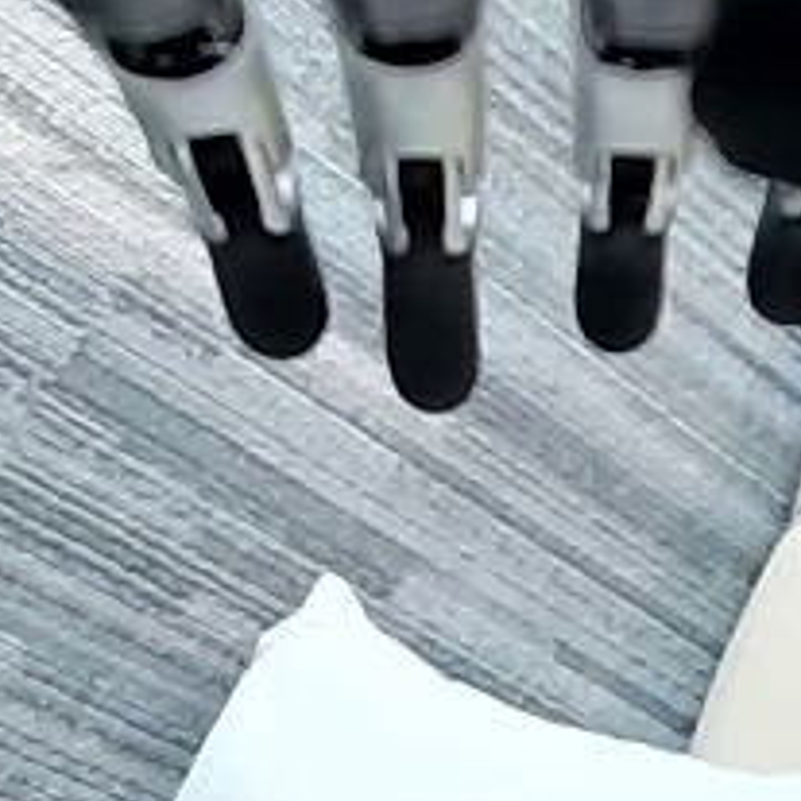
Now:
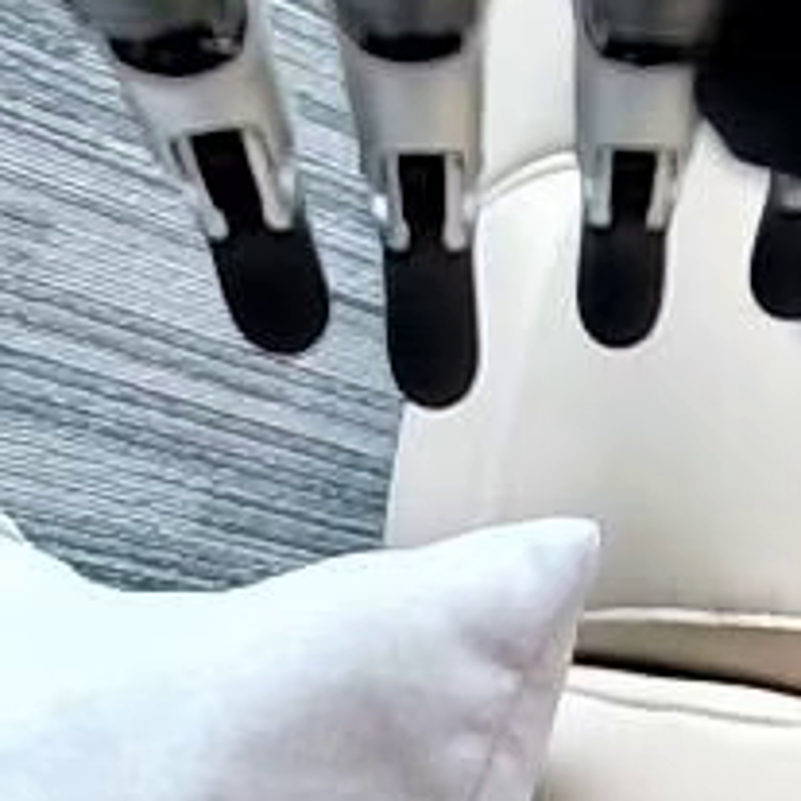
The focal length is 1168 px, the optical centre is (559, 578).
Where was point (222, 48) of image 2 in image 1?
on the gripper
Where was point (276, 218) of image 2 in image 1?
on the gripper
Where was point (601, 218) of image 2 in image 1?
on the gripper
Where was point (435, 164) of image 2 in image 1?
on the gripper
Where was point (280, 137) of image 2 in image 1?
on the gripper
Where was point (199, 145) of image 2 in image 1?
on the gripper
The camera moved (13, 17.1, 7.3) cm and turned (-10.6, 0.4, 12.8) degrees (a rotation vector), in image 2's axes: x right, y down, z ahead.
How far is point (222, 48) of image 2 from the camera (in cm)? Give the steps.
Same point in image 1: it moves with the camera, so can't triangulate
Depth: about 11.4 cm
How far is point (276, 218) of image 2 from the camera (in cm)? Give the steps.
Same point in image 1: it moves with the camera, so can't triangulate
Depth: about 14.8 cm
